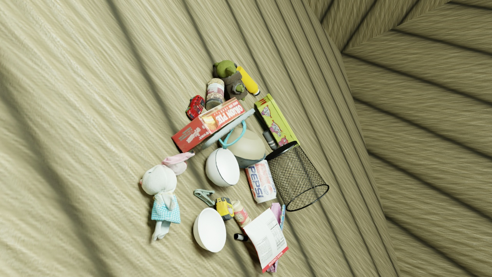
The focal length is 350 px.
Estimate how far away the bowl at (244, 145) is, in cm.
111.2
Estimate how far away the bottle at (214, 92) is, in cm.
114.4
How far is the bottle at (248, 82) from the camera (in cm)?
140.4
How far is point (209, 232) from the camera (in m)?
0.873
